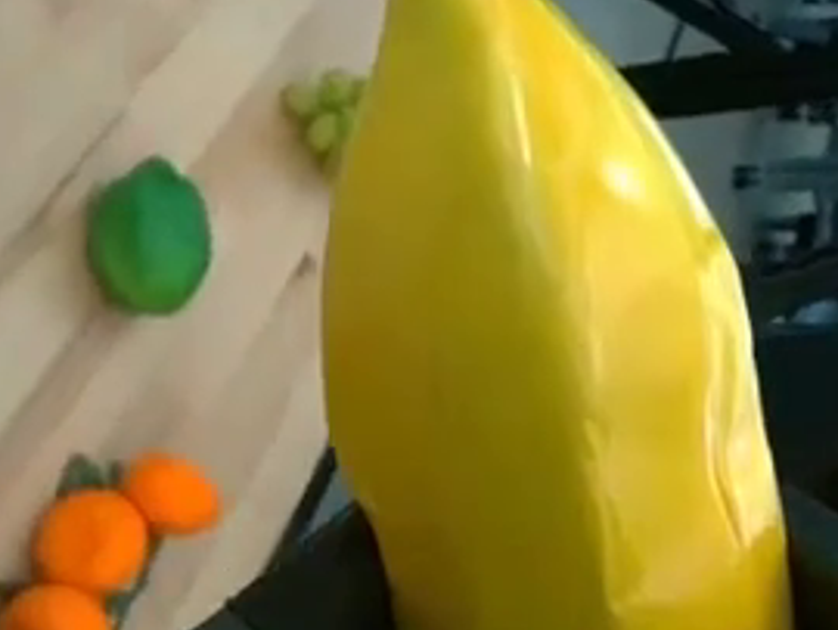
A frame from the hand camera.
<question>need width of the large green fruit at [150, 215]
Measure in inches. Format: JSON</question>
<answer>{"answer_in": 2.0}</answer>
